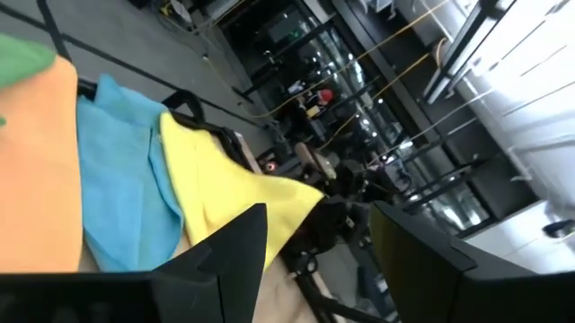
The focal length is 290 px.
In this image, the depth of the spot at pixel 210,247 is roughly 69 mm.
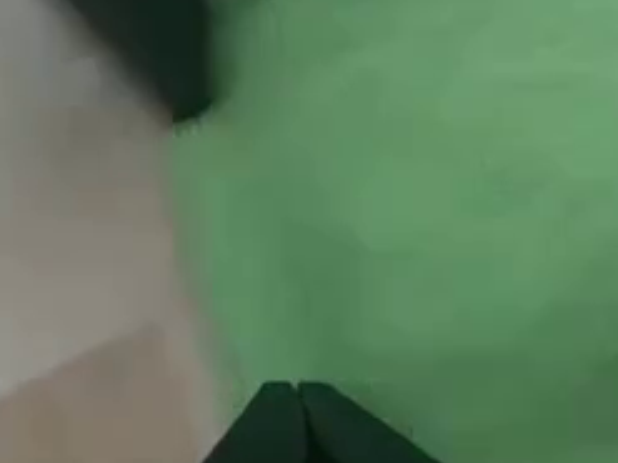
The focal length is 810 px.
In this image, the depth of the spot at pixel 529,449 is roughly 110 mm.
